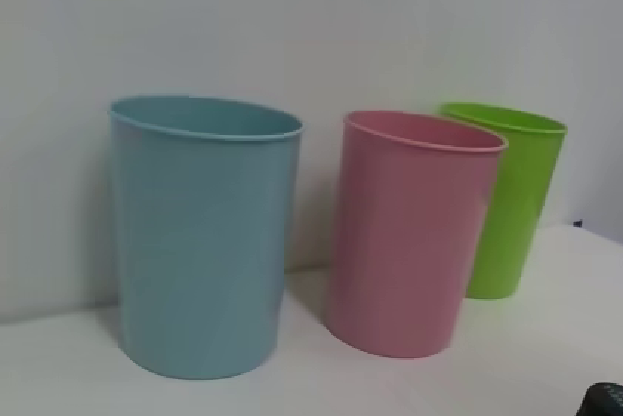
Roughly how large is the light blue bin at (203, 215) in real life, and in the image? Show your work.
Actual size ≈ 26.8 cm
Edge pixels: (205, 98), (205, 378)
Size in the image = 378 - 98 = 280 px
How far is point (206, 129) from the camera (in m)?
0.573
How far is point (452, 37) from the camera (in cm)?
74.2
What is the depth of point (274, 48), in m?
0.608
